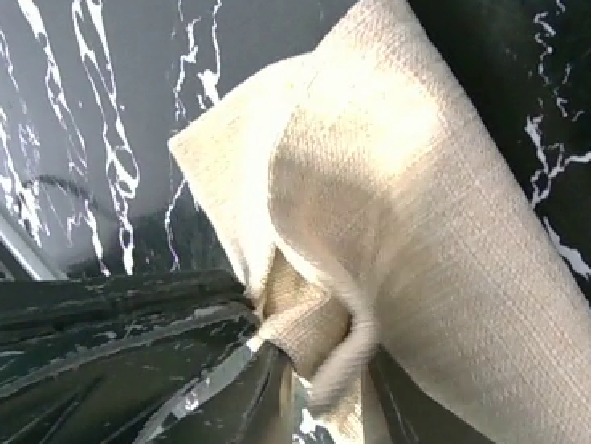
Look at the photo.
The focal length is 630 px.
Say how far the surface at x=264, y=361 is from the surface at x=360, y=375. Answer in millimeters.
Answer:
~25 mm
Camera-to-surface at x=360, y=375 range? Answer in millimeters.
Answer:
~134 mm
What's farther from the viewpoint: the surface at x=29, y=211 or the surface at x=350, y=399?
Answer:
the surface at x=29, y=211
Depth estimate for the surface at x=264, y=361, please. Answer in millimeters.
Answer:
~122 mm
